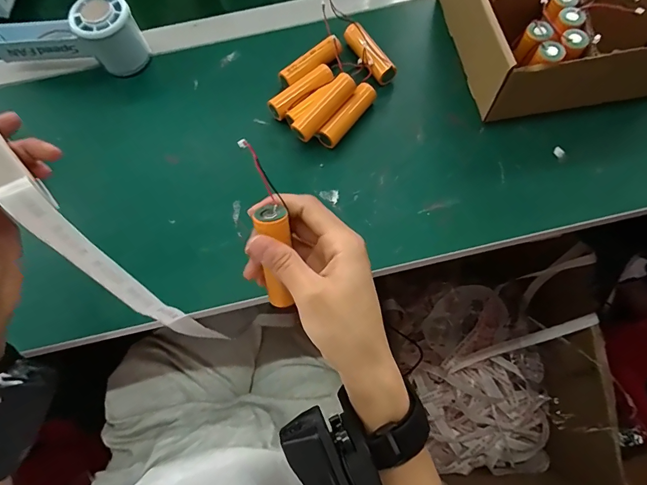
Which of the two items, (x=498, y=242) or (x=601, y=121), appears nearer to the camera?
(x=498, y=242)

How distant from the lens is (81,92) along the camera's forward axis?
0.427 meters

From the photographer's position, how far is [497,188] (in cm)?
36.2

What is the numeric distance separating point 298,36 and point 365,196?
207 mm

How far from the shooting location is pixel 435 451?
0.806 meters

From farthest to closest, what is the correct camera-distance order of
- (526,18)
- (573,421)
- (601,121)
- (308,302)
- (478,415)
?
(478,415) > (573,421) > (601,121) > (526,18) > (308,302)

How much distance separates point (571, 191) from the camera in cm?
35.7

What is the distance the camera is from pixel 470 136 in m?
0.382

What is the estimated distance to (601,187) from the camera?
35.5 cm

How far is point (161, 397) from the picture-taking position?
0.453 m

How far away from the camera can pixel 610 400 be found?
2.102 ft

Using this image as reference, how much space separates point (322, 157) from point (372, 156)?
0.049 m

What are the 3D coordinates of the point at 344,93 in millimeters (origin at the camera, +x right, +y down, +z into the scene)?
(20, -141, 367)

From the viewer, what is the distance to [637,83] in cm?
36.3

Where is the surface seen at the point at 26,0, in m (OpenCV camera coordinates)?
(-0.379, -0.309, 0.497)

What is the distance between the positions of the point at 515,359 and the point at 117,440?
0.728m

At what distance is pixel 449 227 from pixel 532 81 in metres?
0.144

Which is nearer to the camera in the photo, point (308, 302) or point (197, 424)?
point (308, 302)

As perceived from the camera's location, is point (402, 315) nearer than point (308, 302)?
No

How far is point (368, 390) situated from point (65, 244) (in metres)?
0.209

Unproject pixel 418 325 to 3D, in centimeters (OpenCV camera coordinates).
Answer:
(20.4, 17.7, 82.8)

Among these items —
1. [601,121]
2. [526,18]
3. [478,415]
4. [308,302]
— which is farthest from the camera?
[478,415]

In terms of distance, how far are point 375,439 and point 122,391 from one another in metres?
0.373
